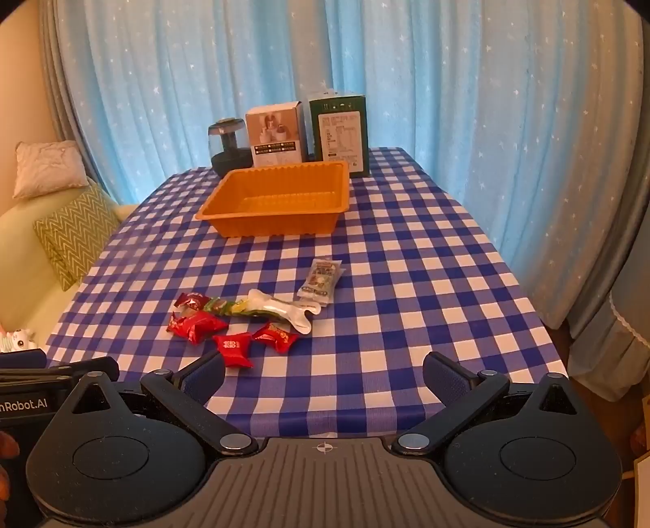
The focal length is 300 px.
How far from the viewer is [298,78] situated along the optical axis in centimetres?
77.9

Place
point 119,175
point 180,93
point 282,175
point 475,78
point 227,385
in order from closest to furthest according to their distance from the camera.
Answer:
point 227,385, point 282,175, point 475,78, point 180,93, point 119,175

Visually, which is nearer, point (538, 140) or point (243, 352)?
point (243, 352)

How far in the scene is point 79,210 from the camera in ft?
3.43

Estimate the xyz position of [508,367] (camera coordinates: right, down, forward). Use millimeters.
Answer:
(211, 99, 293)

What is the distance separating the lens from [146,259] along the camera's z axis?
53.4cm

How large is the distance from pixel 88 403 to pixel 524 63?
110.9 cm

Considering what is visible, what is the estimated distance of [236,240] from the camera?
0.55m

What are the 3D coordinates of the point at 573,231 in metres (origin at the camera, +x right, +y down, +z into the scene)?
(1.005, -0.200, 0.906)

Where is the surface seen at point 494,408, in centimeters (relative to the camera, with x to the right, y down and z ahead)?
(4.9, 3.7, 7.2)

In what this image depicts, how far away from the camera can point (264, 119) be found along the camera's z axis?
0.68m

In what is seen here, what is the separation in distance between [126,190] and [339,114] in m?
1.29

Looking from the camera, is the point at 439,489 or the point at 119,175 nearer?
the point at 439,489

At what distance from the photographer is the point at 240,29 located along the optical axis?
0.73 meters

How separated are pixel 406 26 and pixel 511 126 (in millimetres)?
451

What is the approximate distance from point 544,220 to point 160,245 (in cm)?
130.3

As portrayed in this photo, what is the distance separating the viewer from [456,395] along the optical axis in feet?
0.31

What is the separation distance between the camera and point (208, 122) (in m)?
1.02

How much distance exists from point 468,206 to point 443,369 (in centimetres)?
106.3

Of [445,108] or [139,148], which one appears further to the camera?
[139,148]

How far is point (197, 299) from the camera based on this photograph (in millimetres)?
417

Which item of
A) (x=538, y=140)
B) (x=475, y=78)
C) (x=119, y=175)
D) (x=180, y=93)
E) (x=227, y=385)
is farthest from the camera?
(x=119, y=175)

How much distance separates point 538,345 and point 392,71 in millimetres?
837
